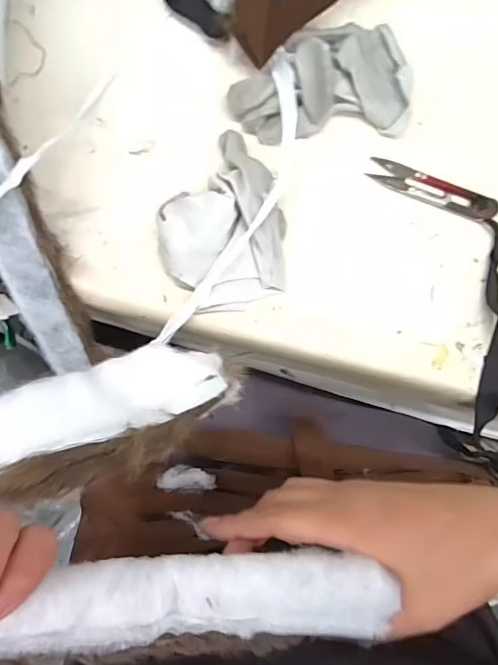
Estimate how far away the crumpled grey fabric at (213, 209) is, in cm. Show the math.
Edge pixels: (229, 129), (229, 311)
Real span ≈ 12.5 cm
Span in pixels = 311 - 129 = 182 px
Focal length ≈ 450 px
Distance from the camera = focal length × real span / span in pixels = 450 × 12.5 / 182 = 30.9 cm
